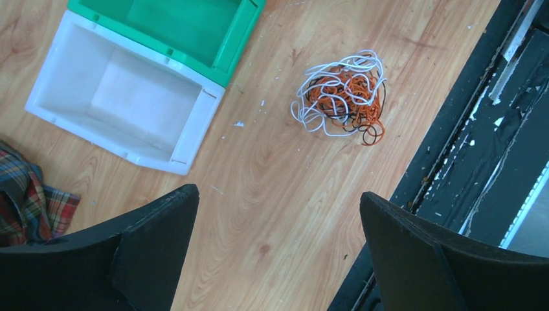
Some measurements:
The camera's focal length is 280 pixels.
**Figure out whether the white rectangular bin located at <115, 92> lies left or right of the hand.**
Left.

**Please say distance from gripper finger tip until the green rectangular bin located at <197, 30>.**
31.3 centimeters.

**How far is the white rectangular bin located at <115, 92> in front of your fingers, counting only the gripper's forward direction?**
22.6 centimeters.

